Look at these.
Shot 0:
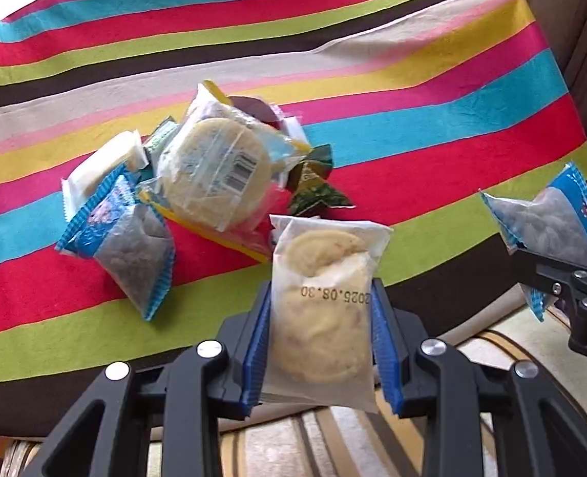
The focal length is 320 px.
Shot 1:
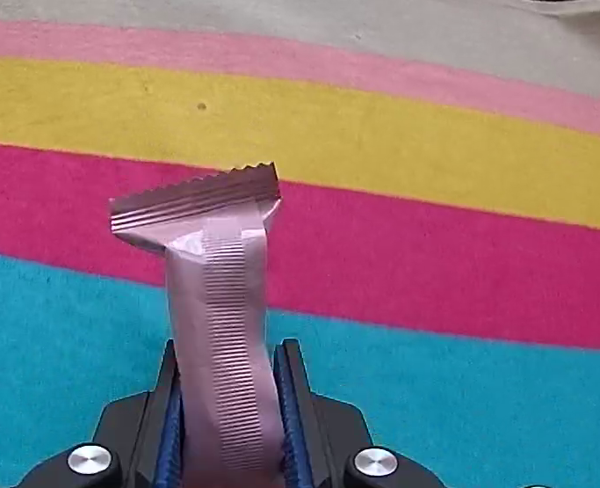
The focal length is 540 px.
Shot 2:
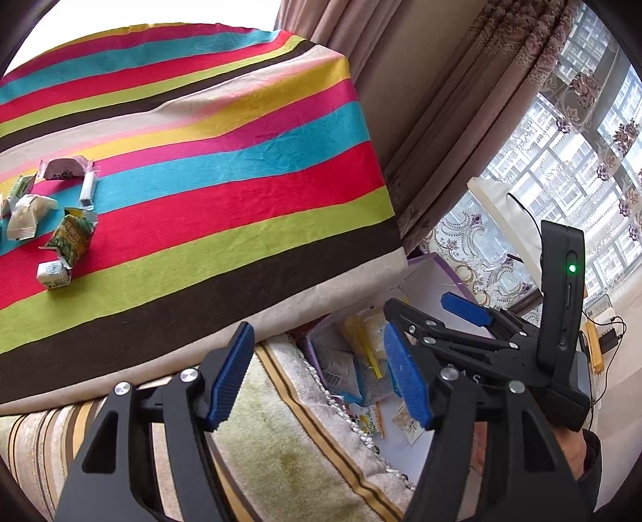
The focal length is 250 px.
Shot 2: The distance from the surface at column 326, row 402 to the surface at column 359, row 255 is 16.6 cm.
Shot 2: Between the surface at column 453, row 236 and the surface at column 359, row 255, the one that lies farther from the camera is the surface at column 453, row 236.
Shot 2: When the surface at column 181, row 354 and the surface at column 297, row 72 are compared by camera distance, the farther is the surface at column 297, row 72.
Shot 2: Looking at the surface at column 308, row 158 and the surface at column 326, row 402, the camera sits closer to the surface at column 326, row 402.
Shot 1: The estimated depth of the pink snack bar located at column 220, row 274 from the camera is 10.5 cm.
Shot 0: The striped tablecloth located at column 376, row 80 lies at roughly 36.0 cm from the camera.
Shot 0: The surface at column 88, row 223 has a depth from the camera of 17.7 cm.
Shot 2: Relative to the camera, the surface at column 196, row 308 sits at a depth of 17.5 cm.
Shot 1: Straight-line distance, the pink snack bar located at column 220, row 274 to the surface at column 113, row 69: 12.6 cm.
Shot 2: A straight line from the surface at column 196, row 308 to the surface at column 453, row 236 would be 115.7 cm long.
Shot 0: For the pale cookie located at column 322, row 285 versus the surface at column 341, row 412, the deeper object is the surface at column 341, row 412.
